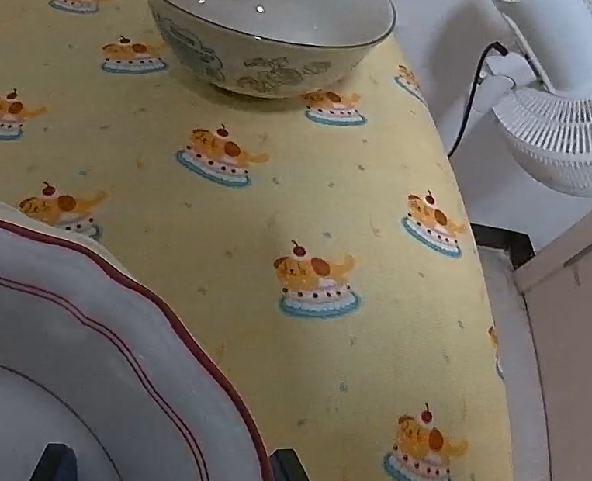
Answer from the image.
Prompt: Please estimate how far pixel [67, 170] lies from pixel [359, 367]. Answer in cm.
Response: 15.7 cm

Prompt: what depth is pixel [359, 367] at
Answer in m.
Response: 0.196 m

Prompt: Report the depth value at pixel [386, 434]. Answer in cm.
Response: 18.5 cm

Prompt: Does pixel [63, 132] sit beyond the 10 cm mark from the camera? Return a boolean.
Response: true

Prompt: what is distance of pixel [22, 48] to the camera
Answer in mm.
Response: 238 mm

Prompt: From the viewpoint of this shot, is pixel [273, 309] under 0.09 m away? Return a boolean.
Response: false

